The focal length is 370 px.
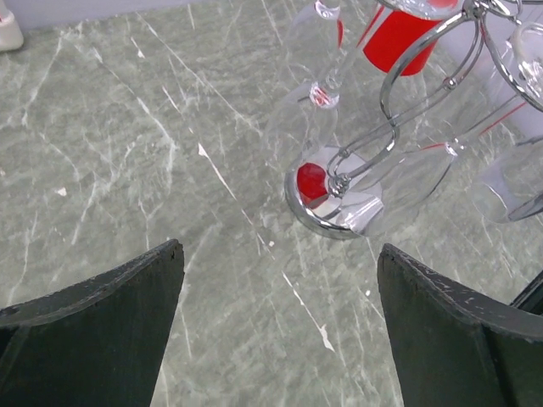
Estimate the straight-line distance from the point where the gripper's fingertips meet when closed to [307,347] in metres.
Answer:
0.321

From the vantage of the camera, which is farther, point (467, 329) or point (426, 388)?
point (426, 388)

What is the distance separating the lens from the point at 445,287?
9.4cm

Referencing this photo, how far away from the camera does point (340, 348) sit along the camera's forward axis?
43.7 cm

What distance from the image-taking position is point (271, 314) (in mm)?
438

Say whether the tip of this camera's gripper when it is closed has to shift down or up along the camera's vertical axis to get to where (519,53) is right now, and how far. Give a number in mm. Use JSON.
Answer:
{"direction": "up", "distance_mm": 99}

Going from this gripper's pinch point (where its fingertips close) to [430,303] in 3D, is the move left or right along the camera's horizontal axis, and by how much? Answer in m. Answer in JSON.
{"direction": "right", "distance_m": 0.036}

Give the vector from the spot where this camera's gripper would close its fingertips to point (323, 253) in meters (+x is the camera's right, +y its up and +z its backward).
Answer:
(0.067, -0.048, -0.340)

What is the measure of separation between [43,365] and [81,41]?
2.006ft

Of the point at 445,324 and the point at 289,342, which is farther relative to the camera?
the point at 289,342

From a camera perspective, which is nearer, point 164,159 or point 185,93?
point 164,159

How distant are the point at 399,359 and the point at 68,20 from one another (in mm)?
656

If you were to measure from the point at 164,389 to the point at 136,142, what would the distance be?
307mm

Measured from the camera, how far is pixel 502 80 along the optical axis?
0.188 meters

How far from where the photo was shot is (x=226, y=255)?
0.458m

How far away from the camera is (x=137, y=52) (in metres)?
0.575

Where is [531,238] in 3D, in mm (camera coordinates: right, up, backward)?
(439, -60, -586)

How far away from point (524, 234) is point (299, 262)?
1.331 feet

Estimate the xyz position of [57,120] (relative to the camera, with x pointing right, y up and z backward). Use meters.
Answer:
(-0.278, 0.108, -0.492)

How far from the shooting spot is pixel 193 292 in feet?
1.410

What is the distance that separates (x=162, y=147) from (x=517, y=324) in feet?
1.616

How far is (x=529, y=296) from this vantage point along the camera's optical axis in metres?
0.530

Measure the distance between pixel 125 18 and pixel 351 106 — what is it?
0.396 m

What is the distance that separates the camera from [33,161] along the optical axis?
1.510 ft

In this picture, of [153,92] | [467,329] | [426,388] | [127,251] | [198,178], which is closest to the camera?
[467,329]

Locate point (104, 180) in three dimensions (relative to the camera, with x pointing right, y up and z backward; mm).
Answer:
(-207, 29, -469)

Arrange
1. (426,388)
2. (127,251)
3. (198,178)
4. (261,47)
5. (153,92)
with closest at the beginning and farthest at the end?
(426,388) < (127,251) < (198,178) < (153,92) < (261,47)
